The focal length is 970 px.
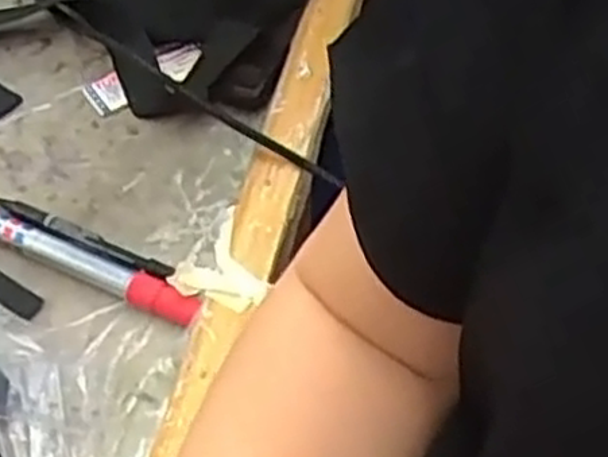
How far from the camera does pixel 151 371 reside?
0.478 meters

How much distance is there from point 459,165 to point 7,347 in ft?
0.896

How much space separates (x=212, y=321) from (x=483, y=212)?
0.215m

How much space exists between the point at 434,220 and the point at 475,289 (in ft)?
0.087

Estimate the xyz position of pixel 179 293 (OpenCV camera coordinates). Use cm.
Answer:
(-6.1, 3.2, 48.2)

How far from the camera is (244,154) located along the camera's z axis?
559 millimetres

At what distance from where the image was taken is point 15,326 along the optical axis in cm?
47.5

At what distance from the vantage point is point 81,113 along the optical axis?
0.582m

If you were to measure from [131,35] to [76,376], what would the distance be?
0.234 metres

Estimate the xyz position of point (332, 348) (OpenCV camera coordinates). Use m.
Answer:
(0.011, 0.045, 0.363)

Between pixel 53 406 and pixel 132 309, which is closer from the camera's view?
pixel 53 406

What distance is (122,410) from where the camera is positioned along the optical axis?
0.465m

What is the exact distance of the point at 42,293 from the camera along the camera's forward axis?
0.506 meters

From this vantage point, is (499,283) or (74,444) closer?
(499,283)

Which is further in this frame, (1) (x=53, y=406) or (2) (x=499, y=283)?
(1) (x=53, y=406)

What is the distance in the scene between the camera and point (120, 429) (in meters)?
0.459

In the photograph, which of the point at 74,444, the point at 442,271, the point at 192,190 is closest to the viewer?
the point at 442,271

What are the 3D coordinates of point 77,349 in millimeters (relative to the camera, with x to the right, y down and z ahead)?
(-113, 61, 489)

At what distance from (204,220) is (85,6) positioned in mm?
166

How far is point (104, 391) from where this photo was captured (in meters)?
0.467

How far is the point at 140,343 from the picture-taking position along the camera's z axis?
0.489 meters

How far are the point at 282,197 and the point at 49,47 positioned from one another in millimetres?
200

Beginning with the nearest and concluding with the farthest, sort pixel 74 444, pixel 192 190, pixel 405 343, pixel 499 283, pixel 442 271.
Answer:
pixel 499 283, pixel 442 271, pixel 405 343, pixel 74 444, pixel 192 190
